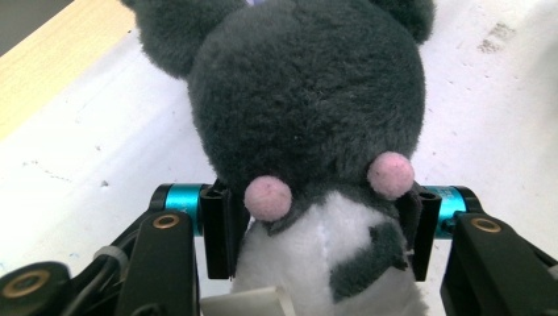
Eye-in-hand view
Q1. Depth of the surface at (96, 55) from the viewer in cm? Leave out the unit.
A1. 27.6

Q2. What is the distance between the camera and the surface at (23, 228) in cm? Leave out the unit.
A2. 22.3

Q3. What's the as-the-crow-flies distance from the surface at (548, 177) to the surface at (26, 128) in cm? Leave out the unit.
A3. 48.2

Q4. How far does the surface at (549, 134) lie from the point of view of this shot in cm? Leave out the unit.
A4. 28.9

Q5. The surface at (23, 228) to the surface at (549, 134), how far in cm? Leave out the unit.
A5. 49.0

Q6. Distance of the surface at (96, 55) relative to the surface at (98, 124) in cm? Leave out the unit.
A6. 7.9

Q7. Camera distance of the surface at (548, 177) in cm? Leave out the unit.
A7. 27.7

